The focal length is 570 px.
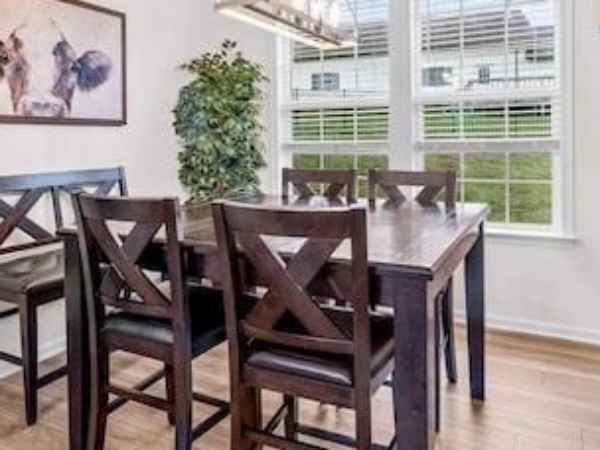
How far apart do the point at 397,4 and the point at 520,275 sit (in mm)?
1928

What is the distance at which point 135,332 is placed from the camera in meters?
1.92

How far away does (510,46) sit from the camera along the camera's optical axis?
3.63 m

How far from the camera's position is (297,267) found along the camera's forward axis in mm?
1580

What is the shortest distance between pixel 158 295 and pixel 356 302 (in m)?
0.67

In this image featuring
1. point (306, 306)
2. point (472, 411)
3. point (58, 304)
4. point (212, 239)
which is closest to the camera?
point (306, 306)

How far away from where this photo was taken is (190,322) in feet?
6.38

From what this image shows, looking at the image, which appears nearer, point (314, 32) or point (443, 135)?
point (314, 32)

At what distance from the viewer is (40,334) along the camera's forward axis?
325 cm

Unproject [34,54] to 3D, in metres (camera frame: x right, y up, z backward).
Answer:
(-1.47, 0.95, -3.01)

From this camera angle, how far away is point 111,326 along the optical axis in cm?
198

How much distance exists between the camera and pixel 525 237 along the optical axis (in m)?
3.66

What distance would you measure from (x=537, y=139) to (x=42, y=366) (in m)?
3.22

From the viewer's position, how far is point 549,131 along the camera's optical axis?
3.60 metres

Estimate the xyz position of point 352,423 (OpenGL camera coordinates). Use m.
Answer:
(0.21, -0.85, -2.54)

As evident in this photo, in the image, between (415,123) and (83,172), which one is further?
(415,123)

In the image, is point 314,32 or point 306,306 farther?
point 314,32

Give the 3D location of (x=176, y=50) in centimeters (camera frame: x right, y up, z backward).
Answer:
(-94, 132, -419)

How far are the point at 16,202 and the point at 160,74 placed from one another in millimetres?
1538

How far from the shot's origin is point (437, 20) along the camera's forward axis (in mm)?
3790

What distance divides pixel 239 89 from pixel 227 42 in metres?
0.45

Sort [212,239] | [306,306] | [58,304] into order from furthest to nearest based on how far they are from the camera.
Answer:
[58,304] → [212,239] → [306,306]

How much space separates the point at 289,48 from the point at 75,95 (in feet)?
5.57
